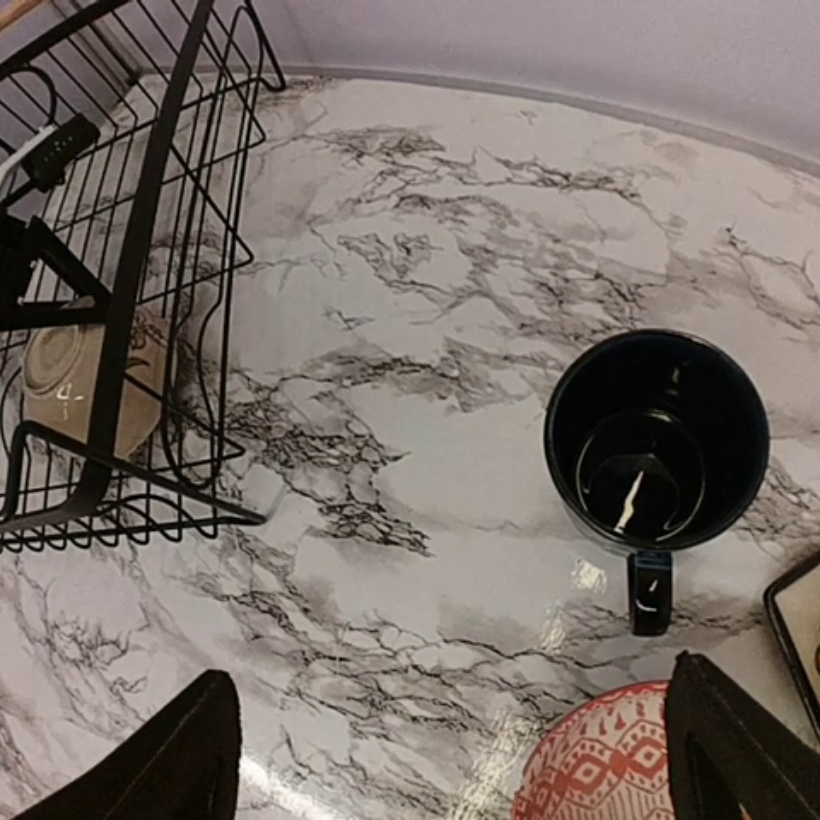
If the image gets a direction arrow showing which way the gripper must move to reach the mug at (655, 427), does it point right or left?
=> Right.
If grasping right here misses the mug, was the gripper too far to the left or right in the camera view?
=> Left.
